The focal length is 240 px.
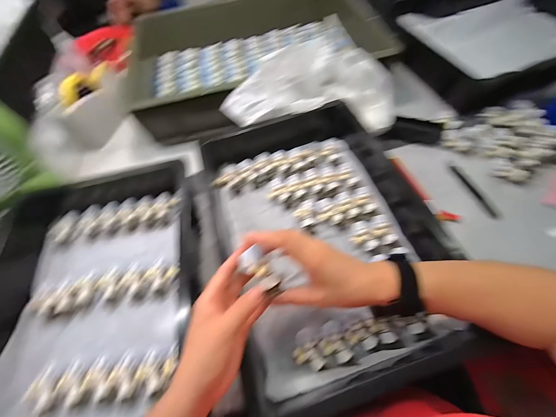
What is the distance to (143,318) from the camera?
0.376 metres

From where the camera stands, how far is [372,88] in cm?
50.7

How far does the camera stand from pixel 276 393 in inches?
11.60

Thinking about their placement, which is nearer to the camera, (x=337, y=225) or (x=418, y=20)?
(x=337, y=225)

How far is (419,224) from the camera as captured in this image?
0.400 meters

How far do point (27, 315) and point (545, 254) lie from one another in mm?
871

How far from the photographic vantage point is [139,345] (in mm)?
351

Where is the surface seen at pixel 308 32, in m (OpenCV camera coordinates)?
(0.092, -0.531, 0.719)

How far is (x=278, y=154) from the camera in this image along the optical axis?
0.501 m

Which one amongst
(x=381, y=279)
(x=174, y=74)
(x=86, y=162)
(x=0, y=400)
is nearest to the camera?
(x=381, y=279)

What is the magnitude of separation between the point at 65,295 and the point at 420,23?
3.106 feet

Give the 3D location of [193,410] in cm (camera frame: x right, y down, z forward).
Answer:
(-6.9, 16.5, 19.5)

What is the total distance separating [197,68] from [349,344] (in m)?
0.748

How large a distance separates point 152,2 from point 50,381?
48.18 inches

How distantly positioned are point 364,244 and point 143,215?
41.4 centimetres

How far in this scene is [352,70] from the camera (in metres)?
0.486

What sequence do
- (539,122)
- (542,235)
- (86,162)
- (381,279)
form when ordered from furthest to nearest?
(86,162)
(539,122)
(542,235)
(381,279)

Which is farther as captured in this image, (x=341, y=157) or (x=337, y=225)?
(x=341, y=157)

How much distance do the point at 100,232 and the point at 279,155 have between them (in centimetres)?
38.2

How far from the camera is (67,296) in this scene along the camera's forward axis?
400mm

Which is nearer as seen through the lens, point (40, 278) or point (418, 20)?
point (40, 278)

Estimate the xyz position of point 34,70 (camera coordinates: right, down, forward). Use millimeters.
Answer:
(-683, -387, 670)

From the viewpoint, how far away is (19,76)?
62.6 cm
